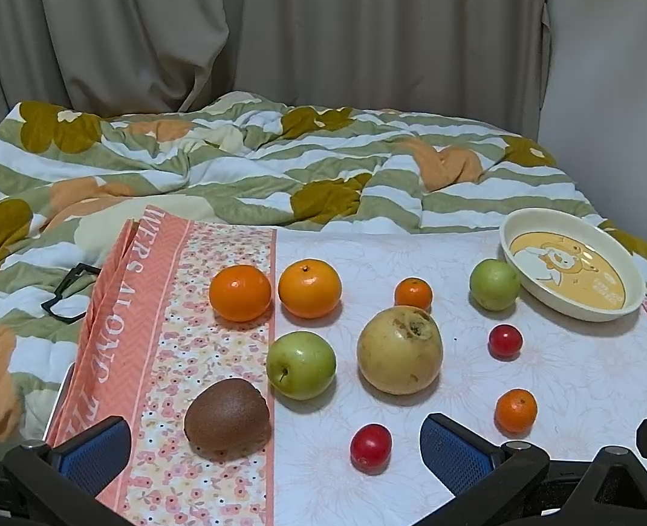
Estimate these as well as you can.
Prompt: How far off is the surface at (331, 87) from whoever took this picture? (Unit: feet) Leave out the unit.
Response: 5.1

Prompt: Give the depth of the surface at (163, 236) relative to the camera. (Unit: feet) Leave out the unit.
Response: 1.8

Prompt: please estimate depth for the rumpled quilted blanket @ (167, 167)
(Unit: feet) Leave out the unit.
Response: 3.4

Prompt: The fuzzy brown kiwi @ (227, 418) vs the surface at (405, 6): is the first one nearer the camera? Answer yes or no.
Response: yes

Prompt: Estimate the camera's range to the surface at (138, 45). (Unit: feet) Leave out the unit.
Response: 4.1

